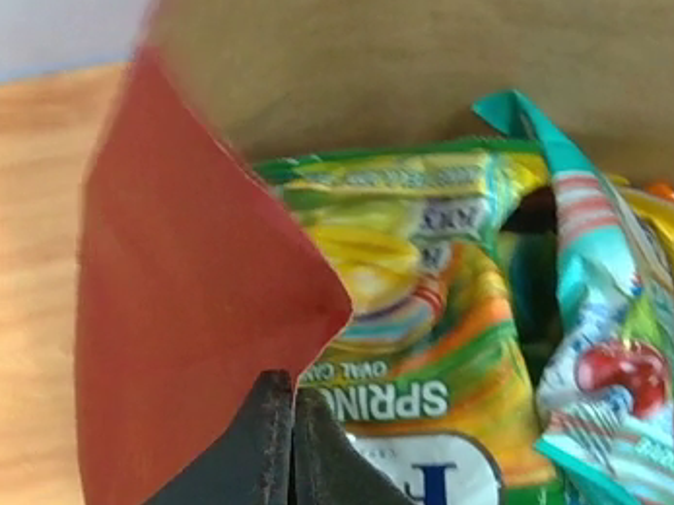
The depth of the spot at pixel (344, 41) is 25.7 cm.
For the spot at pixel (352, 140) versus the spot at pixel (181, 445), closer to the camera is the spot at pixel (181, 445).
The camera is separated from the spot at pixel (515, 59) by 26.4 cm.
Looking through the camera, the spot at pixel (321, 131) is about 28.7 cm away.
The camera sees the spot at pixel (509, 53) at a depth of 26.3 cm.
